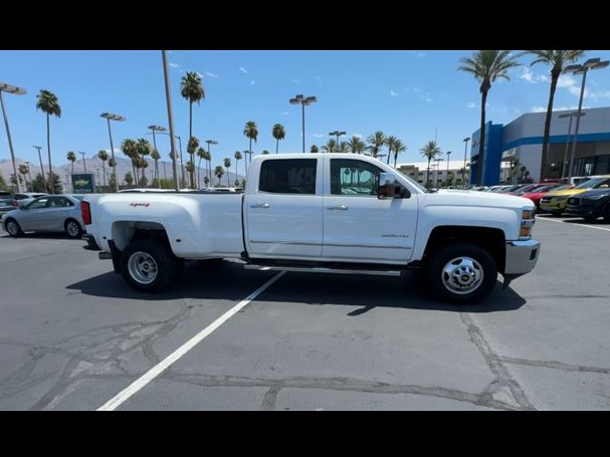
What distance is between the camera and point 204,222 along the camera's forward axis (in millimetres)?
4876

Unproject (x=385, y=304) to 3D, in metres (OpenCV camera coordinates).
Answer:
(1.13, 1.07, 4.52)

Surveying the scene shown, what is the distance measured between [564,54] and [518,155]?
996 inches

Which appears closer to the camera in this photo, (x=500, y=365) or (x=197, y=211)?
(x=500, y=365)

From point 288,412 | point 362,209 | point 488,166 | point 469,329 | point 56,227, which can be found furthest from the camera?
point 488,166

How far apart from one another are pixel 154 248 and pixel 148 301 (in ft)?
2.63

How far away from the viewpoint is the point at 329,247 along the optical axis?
15.2 ft

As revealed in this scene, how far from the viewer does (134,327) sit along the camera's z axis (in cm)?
395

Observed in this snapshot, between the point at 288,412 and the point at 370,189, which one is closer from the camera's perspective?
the point at 288,412

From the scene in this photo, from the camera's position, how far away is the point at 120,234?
5.20m

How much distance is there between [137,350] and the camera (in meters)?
3.40

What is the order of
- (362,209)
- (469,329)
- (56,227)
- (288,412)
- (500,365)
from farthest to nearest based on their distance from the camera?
1. (56,227)
2. (362,209)
3. (469,329)
4. (500,365)
5. (288,412)

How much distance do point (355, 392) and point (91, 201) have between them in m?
4.95

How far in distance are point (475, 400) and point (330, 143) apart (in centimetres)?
5791

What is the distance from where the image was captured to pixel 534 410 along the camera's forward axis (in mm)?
2397

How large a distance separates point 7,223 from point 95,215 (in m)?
10.4

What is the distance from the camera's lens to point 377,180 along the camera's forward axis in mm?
4579

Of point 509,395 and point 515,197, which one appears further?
point 515,197

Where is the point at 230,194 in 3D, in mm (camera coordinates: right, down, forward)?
(-1106, -508, 4830)

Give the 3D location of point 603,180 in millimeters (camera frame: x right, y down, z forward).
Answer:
(12421, -2006, 13370)

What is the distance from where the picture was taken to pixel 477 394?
2586 millimetres

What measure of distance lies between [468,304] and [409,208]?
1596 millimetres

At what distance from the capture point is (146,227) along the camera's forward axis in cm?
521
